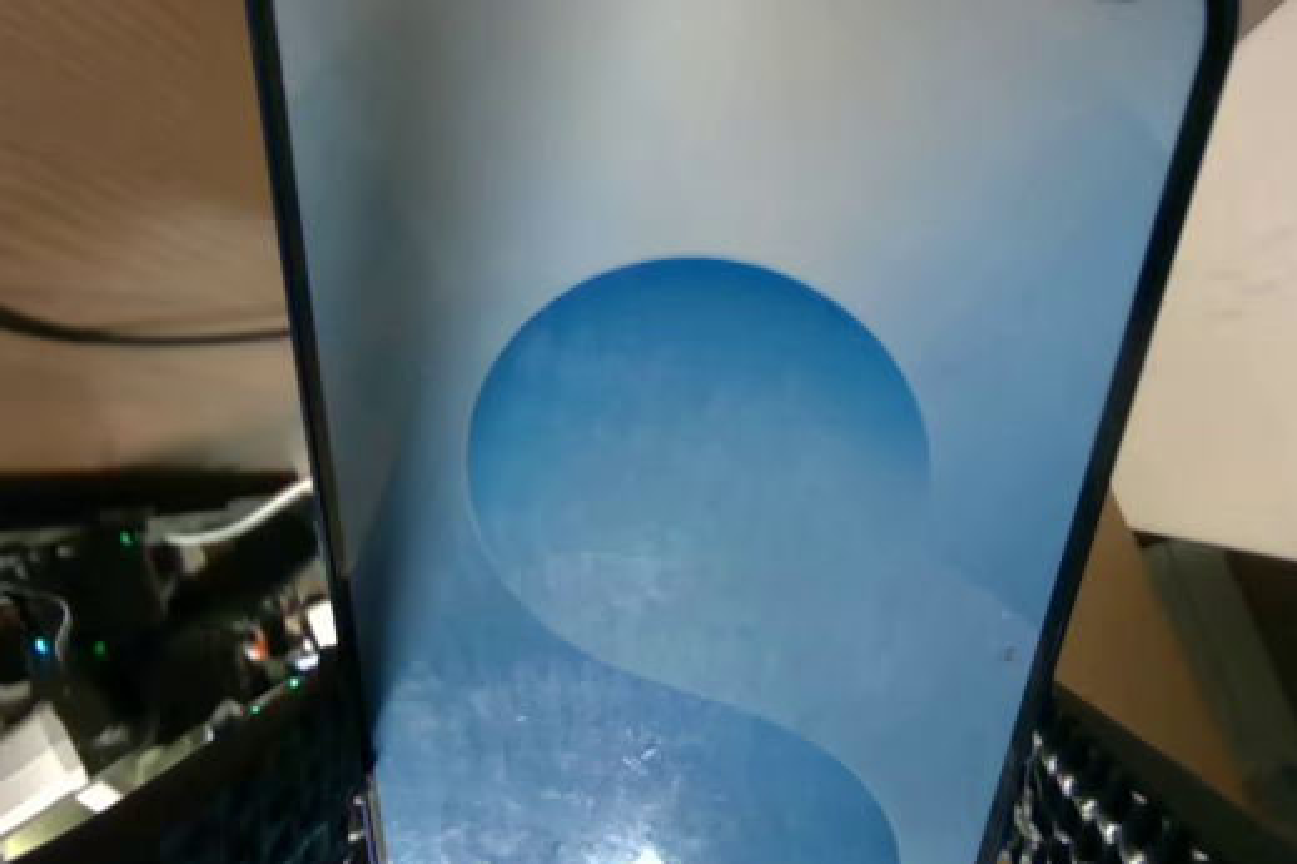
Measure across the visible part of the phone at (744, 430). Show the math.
Actual size: about 7.5 cm
Edges: (309, 430), (1120, 430)
Size in the image = 1120 - 309 = 811 px
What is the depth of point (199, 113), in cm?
20.4
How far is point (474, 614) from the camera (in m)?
0.082
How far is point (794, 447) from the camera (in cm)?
7.5
